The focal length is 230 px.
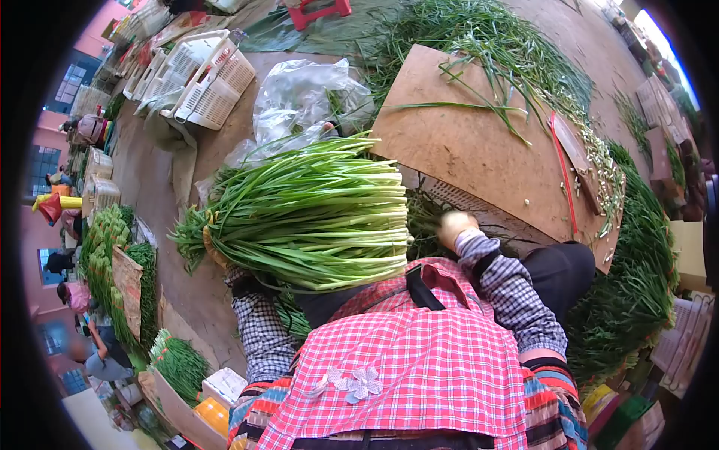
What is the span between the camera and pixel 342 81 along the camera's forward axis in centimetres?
74.9

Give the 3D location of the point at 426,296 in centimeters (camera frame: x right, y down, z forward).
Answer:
(7.8, 8.9, 31.2)

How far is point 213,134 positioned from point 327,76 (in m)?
0.72

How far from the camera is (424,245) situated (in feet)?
2.25

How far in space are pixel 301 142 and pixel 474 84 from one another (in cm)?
62.2

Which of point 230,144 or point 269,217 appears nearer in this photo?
point 269,217

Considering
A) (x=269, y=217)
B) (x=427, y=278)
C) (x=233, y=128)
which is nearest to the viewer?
(x=269, y=217)

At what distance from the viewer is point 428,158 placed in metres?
0.44

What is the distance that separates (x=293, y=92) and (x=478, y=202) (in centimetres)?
92.8

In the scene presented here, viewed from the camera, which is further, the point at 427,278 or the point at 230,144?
the point at 230,144

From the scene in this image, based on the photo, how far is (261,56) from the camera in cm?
93.4

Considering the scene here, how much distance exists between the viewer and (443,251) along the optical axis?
654mm

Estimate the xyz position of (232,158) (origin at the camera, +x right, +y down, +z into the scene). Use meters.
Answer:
(-0.606, -0.331, 0.830)

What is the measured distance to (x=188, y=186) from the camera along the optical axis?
959mm

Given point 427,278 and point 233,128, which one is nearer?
point 427,278

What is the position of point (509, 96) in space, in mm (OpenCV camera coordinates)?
(339, -339, 412)

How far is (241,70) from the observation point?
807 millimetres

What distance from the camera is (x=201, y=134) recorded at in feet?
3.12

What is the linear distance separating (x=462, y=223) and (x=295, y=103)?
2.991 feet

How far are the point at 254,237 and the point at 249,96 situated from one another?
3.409 feet

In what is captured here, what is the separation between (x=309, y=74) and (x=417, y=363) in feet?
3.39

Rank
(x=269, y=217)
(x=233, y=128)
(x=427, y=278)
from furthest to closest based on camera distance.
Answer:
1. (x=233, y=128)
2. (x=427, y=278)
3. (x=269, y=217)

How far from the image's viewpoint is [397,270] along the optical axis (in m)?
0.30
